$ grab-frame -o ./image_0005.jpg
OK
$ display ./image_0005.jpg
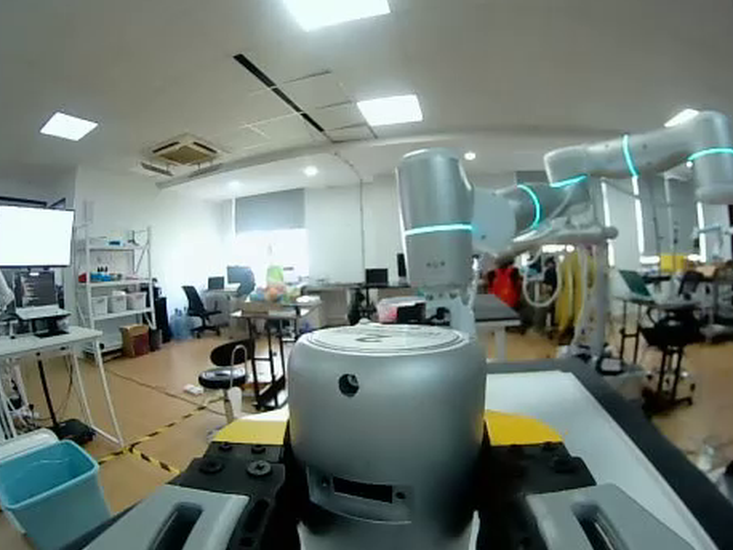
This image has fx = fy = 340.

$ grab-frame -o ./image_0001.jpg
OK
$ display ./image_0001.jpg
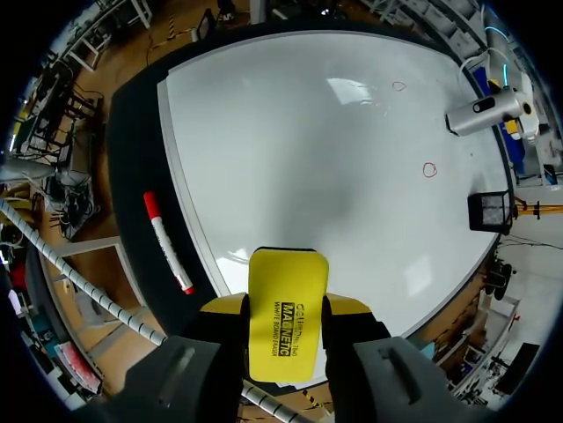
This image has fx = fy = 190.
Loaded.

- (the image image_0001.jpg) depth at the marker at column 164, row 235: 0.20m
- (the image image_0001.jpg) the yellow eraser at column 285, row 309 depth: 0.10m
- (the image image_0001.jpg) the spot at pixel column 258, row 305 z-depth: 0.10m
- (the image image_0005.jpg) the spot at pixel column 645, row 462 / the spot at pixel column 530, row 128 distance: 4.13m
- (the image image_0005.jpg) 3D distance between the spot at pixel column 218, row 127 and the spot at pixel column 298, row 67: 1.42m
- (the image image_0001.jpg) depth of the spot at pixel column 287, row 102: 0.21m
